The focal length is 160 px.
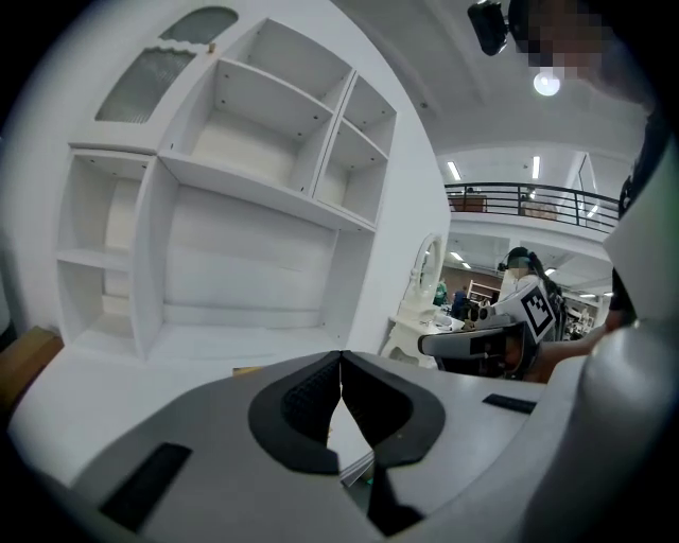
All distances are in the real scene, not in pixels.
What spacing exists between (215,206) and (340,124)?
519mm

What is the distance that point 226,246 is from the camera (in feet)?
1.698

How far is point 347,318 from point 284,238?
43.5cm

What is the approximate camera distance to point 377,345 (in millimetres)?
1283

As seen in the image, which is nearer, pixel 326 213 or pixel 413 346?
pixel 326 213

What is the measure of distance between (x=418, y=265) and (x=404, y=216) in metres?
0.495

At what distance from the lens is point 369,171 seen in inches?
25.37

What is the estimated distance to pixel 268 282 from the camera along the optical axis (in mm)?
644

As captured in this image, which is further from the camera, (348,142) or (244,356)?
(348,142)

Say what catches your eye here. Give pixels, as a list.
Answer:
- book (245, 371)

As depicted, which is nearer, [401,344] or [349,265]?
[349,265]

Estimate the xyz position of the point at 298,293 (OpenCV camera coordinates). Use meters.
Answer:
(-0.189, 0.097, 0.736)

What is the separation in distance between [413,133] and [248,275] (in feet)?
5.270

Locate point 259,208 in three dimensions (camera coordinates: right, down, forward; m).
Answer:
(-0.307, -0.249, 0.559)

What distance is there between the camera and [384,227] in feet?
3.280

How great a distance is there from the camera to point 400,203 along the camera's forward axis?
1.060m

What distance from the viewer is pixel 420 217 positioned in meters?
1.291

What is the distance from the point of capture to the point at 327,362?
94 mm
